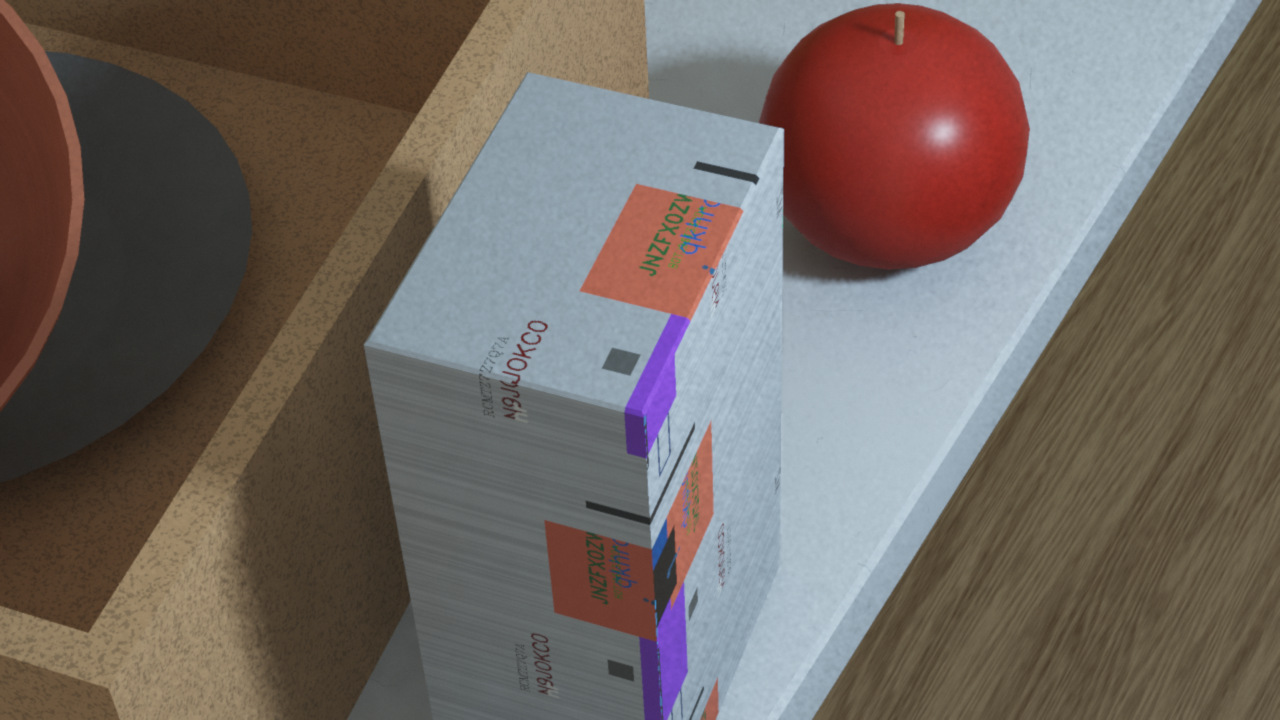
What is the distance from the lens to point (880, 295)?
71.0 centimetres

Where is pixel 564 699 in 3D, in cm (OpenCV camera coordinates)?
(-1.8, 7.9, 56.1)

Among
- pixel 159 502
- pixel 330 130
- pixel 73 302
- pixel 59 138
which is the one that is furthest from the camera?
pixel 330 130

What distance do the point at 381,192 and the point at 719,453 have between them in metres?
0.105

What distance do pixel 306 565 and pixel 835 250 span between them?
0.202 metres

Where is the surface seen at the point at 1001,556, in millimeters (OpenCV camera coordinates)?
(273, 148, 1814)

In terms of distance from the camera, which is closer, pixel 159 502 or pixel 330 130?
pixel 159 502

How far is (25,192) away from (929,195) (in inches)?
9.69

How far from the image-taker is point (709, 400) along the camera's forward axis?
0.522 m

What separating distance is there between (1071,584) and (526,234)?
1347 millimetres

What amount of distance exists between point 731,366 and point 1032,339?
0.203 meters

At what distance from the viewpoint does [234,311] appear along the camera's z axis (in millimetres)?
711

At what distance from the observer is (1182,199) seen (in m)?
2.060

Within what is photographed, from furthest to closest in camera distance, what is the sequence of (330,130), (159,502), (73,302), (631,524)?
(330,130), (73,302), (159,502), (631,524)

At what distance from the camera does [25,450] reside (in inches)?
25.92

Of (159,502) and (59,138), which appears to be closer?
(59,138)

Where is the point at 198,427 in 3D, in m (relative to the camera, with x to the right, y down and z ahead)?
(-0.125, 0.019, 0.682)

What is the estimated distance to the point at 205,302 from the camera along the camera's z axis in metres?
0.693

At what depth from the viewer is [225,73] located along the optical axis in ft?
2.569

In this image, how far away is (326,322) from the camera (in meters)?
0.546

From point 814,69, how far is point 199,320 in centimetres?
18.9

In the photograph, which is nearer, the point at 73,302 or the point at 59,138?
the point at 59,138

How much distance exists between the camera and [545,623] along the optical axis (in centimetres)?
54.0
